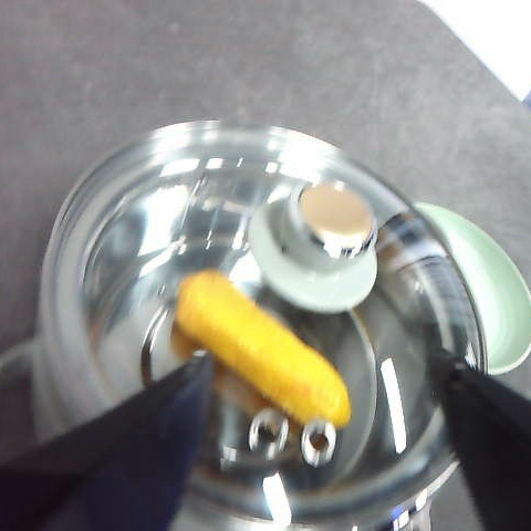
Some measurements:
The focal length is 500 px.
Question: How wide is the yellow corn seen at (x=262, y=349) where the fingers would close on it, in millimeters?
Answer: Roughly 39 millimeters

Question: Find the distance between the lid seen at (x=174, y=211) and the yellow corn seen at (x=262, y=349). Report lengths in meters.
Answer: Roughly 0.101 meters

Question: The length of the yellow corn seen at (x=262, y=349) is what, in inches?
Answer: Roughly 5.0 inches

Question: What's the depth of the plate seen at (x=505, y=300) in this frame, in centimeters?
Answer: Roughly 54.9 centimeters

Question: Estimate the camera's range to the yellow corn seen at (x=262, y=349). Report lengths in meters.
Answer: Roughly 0.285 meters

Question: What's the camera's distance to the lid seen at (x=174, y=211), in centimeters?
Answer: Roughly 30.7 centimeters

